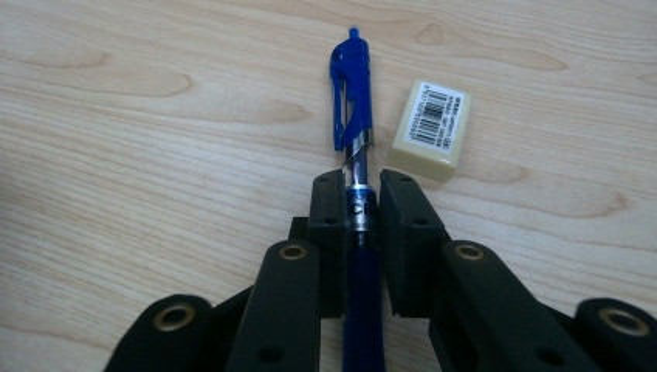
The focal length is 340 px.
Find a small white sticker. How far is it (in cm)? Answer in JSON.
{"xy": [431, 126], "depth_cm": 11.4}
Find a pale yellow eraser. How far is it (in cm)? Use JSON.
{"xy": [425, 151], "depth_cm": 11.0}
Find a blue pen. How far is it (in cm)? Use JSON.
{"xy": [349, 58], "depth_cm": 12.1}
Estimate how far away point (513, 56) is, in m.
0.145
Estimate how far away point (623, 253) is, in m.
0.109
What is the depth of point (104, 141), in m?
0.127
